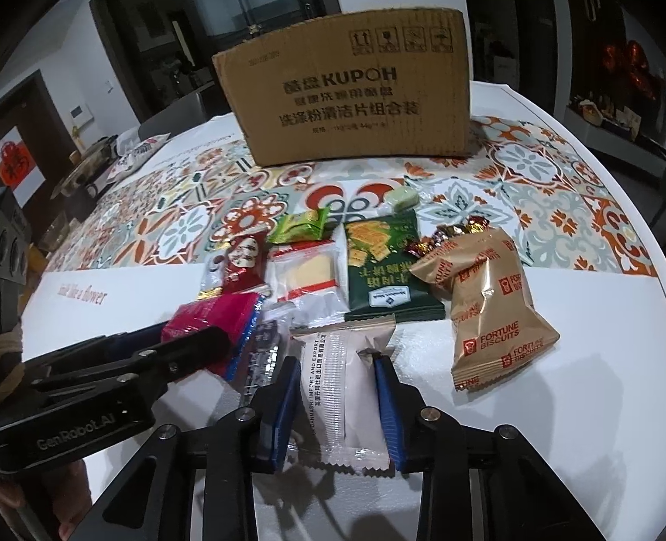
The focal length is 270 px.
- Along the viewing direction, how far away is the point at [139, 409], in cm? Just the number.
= 6.1
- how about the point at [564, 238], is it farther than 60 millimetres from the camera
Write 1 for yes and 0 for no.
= 1
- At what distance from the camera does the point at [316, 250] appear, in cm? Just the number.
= 18.1
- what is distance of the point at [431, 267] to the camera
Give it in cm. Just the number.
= 12.3
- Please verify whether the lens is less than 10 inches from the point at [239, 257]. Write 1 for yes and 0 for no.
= 1
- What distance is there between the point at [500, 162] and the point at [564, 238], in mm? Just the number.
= 113
